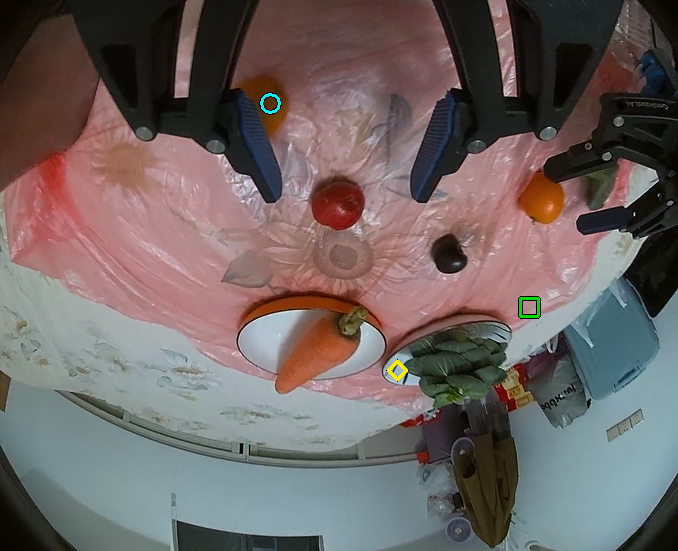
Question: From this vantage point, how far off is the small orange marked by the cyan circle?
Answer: roughly 4.4 in

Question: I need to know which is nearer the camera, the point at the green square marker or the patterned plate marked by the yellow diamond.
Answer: the point at the green square marker

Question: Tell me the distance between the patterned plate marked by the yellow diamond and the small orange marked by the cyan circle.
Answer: roughly 13.7 in

